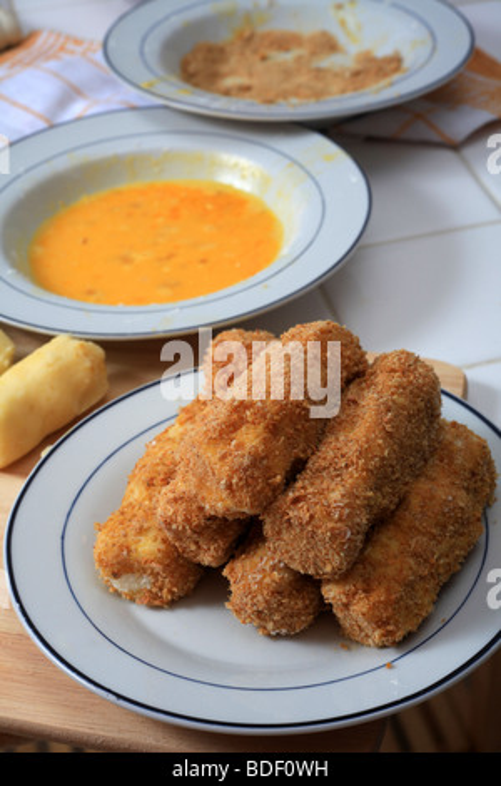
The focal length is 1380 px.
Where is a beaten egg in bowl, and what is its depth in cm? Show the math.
Pixel: (156, 243)
Endpoints: (29, 260), (279, 226)
Size in the image = √((279 - 29)² + (260 - 226)²) = 252 px
Actual size ≈ 13.3 cm
Distance = focal length × actual size / size in the image = 1380 × 13.3 / 252 = 72.8 cm
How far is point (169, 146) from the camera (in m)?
0.789
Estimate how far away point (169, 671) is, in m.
0.463
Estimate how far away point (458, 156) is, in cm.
80.0
